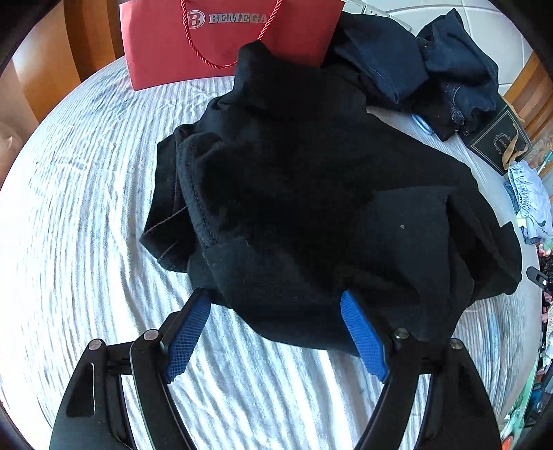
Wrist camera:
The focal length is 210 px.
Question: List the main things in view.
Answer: Black garment, red bag with a rope handle, dark fabric, light blue cloth, white ridged cover, gripper fingers

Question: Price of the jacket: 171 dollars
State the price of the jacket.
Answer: 171 dollars

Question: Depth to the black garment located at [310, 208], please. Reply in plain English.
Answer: Depth: 0.156 m.

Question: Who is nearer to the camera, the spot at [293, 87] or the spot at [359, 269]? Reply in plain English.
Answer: The spot at [359, 269] is closer to the camera.

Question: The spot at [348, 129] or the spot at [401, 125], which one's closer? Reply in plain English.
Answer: The spot at [348, 129] is closer to the camera.

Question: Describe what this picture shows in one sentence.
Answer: Two dark gripper fingers with blue tips reach towards a crumpled black garment on a white, ridged surface, with a red bag and more dark fabric behind it.

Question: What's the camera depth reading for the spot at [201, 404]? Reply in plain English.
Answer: I'd say 0.103 m.

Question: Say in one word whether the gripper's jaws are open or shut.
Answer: Open

